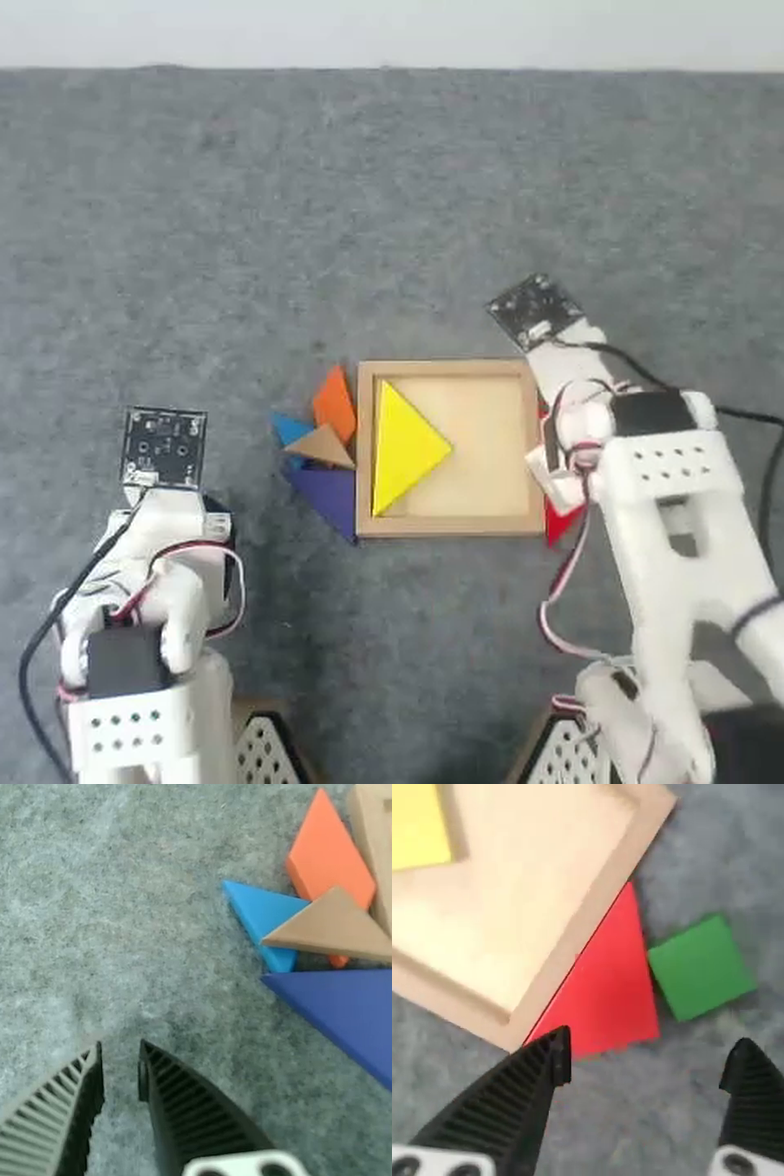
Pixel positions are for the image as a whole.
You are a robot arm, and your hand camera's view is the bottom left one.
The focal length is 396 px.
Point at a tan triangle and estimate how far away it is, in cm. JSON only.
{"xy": [333, 929], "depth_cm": 14.4}
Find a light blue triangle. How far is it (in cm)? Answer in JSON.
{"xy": [259, 911], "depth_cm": 15.2}
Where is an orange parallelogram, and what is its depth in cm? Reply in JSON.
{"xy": [328, 853], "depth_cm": 16.0}
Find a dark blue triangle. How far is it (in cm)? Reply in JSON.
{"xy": [359, 1012], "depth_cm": 14.1}
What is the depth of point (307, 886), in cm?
15.6
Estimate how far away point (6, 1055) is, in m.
0.152
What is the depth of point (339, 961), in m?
0.149
